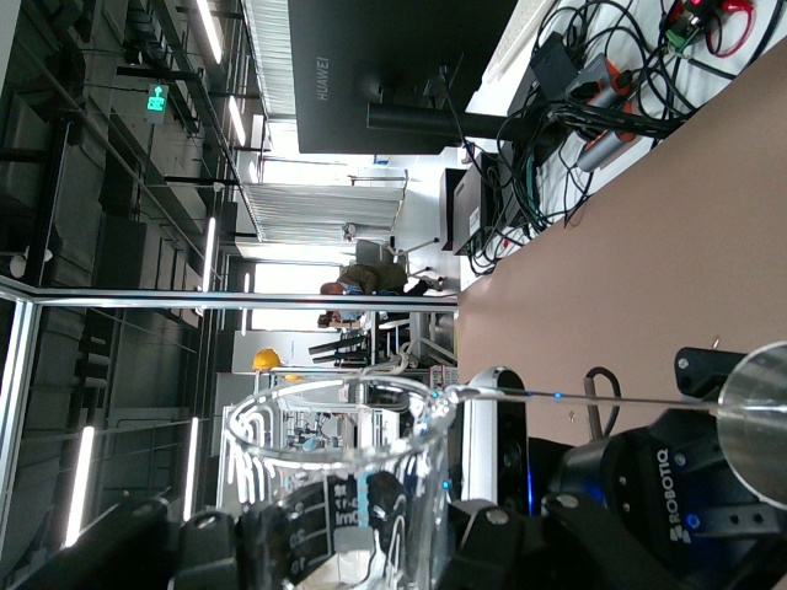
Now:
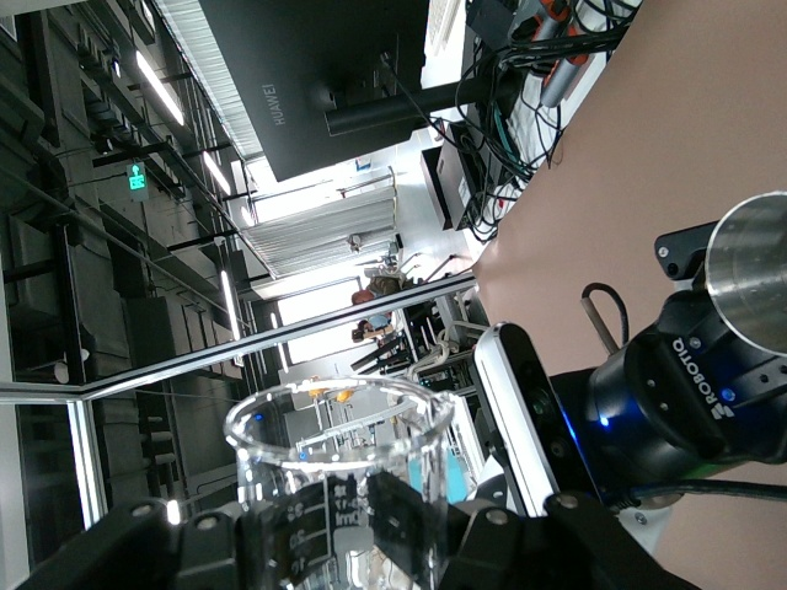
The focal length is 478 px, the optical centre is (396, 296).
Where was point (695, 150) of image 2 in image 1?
[708, 259]
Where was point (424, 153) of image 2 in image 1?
[448, 171]
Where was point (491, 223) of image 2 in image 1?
[490, 259]
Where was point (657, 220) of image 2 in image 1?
[652, 311]
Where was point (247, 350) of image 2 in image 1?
[212, 305]
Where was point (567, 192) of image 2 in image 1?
[574, 255]
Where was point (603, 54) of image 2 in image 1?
[650, 140]
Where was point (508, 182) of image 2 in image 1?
[520, 226]
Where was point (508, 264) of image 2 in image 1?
[494, 303]
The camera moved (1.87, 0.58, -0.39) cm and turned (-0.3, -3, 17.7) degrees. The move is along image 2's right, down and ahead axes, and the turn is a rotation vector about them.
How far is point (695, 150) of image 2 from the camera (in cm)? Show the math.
In image 1: (708, 259)
Lens distortion: small
Without the rotation = (708, 259) rotated by (0.3, 3, -17.7) degrees = (717, 155)
Shift in x = 717 - 695 = 22 px
Pixels from centre = 717 - 396 = 321 px
Depth = (focal length · move right - pixels from centre · move ahead) / shift = (478 · 1.87 - 321 · (-0.39)) / 22 = (893.86 - (-125.19)) / 22 = 1019.05 / 22 = 46.3 cm
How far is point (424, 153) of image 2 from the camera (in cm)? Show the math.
In image 1: (448, 171)
Lens distortion: small
Without the rotation = (448, 171) rotated by (0.3, 3, -17.7) degrees = (432, 154)
Shift in x = 432 - 424 = 8 px, too small to triangulate
Estimated depth ≈ 135.0 cm
